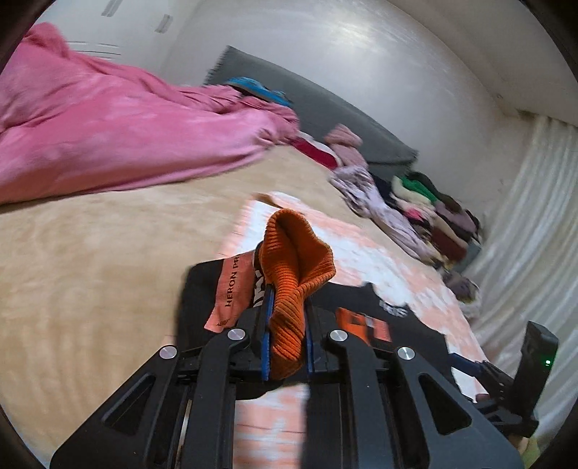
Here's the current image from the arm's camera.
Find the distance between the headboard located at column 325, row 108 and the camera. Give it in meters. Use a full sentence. The camera sees the headboard located at column 325, row 108 at a depth of 1.780 meters.
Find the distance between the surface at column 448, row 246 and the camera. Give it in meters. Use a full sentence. The surface at column 448, row 246 appears at a camera distance of 1.656 meters.
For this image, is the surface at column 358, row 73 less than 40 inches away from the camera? Nope.
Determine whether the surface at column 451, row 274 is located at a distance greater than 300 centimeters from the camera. Nope.
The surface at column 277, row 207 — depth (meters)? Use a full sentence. From the viewpoint of this photo, the surface at column 277, row 207 is 0.559 meters away.
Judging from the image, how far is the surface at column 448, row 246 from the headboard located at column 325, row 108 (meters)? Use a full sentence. The headboard located at column 325, row 108 lies at a distance from the surface at column 448, row 246 of about 1.709 meters.
